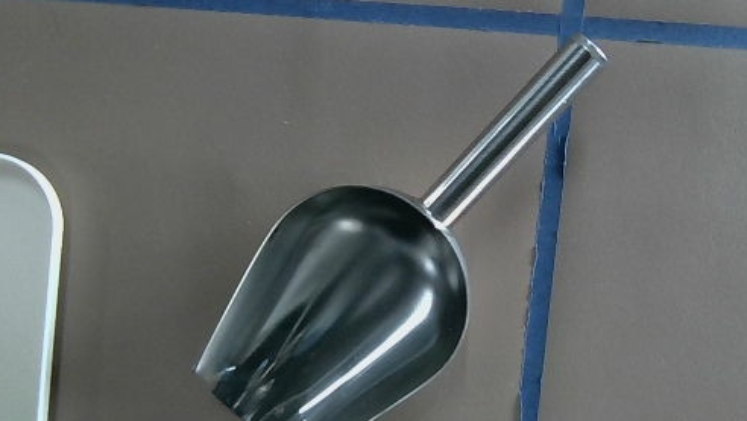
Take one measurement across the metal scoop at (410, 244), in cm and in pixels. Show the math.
Physical size ≈ 23.3 cm
Edges: (240, 415), (601, 53)
Apparent size = √((601 − 240)² + (415 − 53)²) = 511 px
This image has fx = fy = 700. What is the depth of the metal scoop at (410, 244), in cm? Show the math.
Distance = focal length × physical size / apparent size = 700 × 23.3 / 511 = 31.9 cm
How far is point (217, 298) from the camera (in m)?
0.357
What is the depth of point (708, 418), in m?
0.336
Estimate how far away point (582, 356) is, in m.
0.340
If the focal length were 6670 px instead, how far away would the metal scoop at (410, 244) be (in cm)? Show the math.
Distance = focal length × physical size / apparent size = 6670 × 23.3 / 511 = 304.1 cm
